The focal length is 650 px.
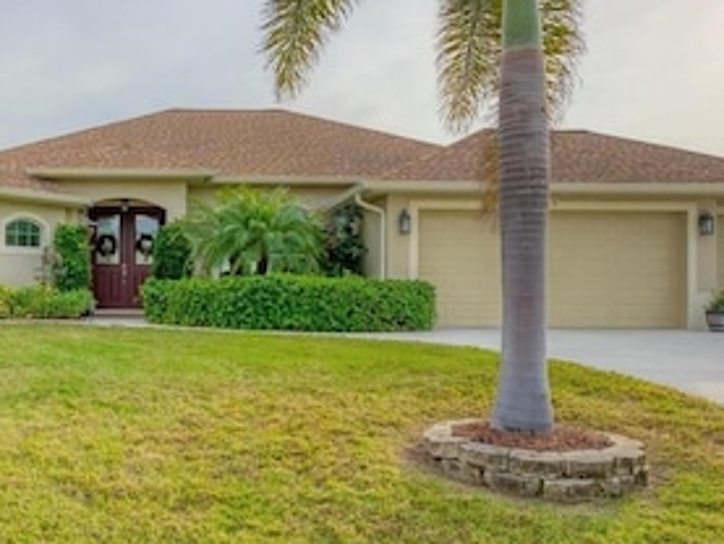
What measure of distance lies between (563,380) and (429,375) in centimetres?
148

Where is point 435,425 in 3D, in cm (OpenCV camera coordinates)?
(56, 140, 623)

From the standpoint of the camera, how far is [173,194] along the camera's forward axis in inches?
634

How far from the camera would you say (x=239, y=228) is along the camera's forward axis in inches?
527

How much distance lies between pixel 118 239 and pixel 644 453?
544 inches

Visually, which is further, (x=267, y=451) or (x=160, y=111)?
(x=160, y=111)

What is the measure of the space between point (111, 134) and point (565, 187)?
39.6 feet

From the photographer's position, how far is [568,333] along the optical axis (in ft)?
47.1

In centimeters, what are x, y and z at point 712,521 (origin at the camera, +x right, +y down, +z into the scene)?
(211, 162, 488)

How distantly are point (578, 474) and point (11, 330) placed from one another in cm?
926

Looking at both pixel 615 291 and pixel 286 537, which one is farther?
pixel 615 291

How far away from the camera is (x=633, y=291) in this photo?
16.2 m

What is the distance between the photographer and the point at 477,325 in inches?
592

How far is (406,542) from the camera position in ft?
13.6

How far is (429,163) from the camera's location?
49.9ft

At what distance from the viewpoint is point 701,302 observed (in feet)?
53.0

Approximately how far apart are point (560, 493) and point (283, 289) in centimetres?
809

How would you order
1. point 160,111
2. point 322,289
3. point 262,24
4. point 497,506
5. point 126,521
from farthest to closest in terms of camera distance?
1. point 160,111
2. point 322,289
3. point 262,24
4. point 497,506
5. point 126,521

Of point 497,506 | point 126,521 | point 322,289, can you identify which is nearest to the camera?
point 126,521

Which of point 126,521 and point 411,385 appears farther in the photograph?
point 411,385

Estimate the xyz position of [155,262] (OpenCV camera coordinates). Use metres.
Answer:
(-5.34, -0.23, 15.83)

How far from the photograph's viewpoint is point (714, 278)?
54.3ft

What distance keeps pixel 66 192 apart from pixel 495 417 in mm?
13182
